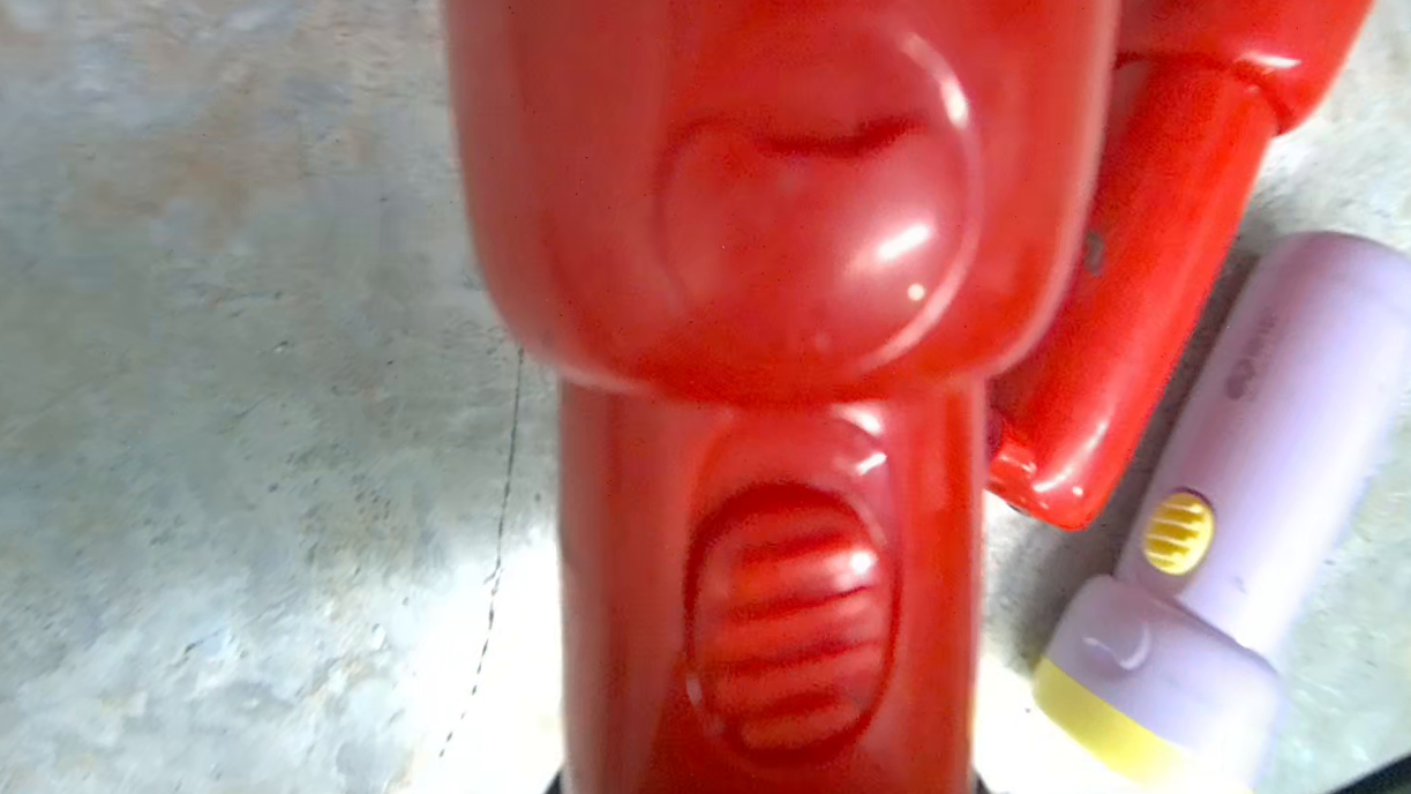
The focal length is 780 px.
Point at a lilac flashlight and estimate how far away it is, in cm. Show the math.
Pixel: (1158, 681)
Edge pixels: (1128, 775), (1338, 233)
Apparent size = √((1338 - 1128)² + (775 - 233)²) = 581 px
Real size ≈ 11.8 cm
Depth = focal length · real size / apparent size = 780 · 11.8 / 581 = 15.8 cm
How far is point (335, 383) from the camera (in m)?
0.15
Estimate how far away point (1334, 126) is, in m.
0.20
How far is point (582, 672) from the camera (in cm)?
6.5
